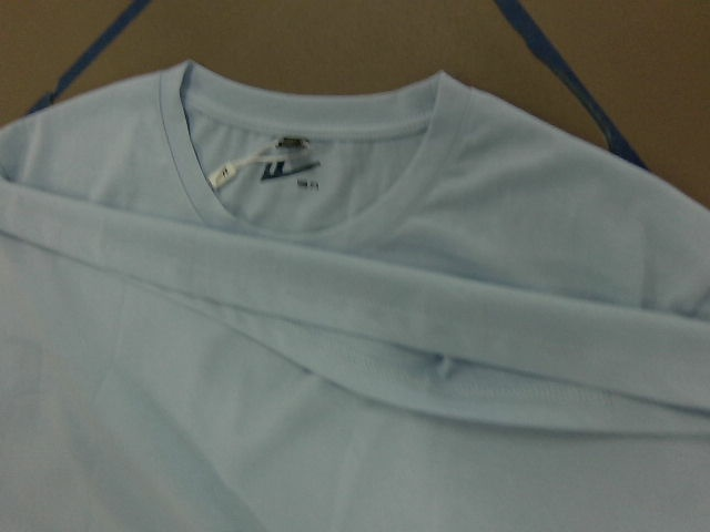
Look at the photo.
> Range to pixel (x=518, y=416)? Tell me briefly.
The range from the camera to pixel (x=518, y=416) is 26.9 cm.
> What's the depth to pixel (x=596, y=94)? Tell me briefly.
The distance from the camera to pixel (x=596, y=94) is 25.8 cm.
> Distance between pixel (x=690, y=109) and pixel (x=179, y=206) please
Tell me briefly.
Pixel (x=179, y=206) lies at a distance from pixel (x=690, y=109) of about 29.0 cm.
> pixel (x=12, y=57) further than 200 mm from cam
Yes.
